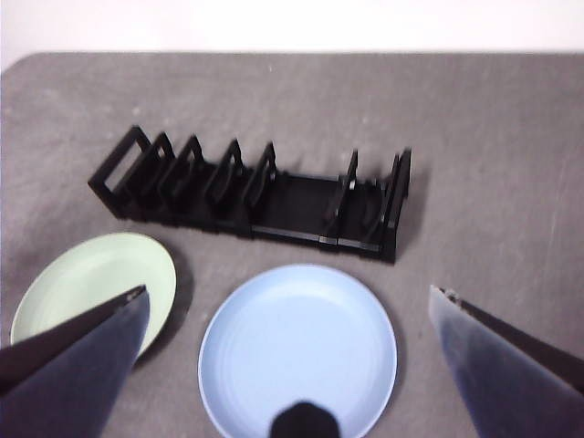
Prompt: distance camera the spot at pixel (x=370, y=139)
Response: About 620 millimetres.

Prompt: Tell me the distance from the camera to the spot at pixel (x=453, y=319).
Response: About 119 millimetres.

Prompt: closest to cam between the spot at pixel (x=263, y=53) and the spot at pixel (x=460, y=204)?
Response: The spot at pixel (x=460, y=204).

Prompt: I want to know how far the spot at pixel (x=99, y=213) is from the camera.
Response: About 618 millimetres.

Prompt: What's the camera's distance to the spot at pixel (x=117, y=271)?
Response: About 542 millimetres.

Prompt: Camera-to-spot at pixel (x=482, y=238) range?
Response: About 487 millimetres.

